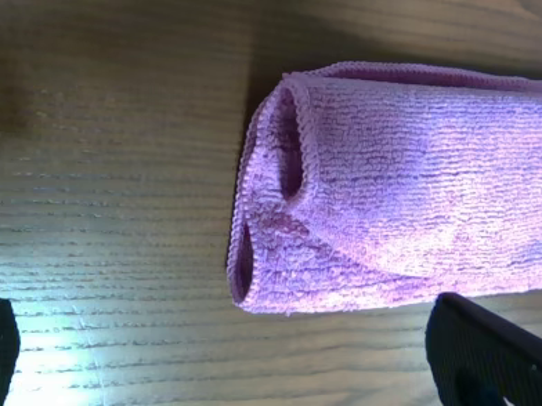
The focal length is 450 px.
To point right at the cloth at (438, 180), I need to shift 7 centimetres to the right and 0 centimetres up.
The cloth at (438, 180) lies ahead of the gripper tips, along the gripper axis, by 6 centimetres.
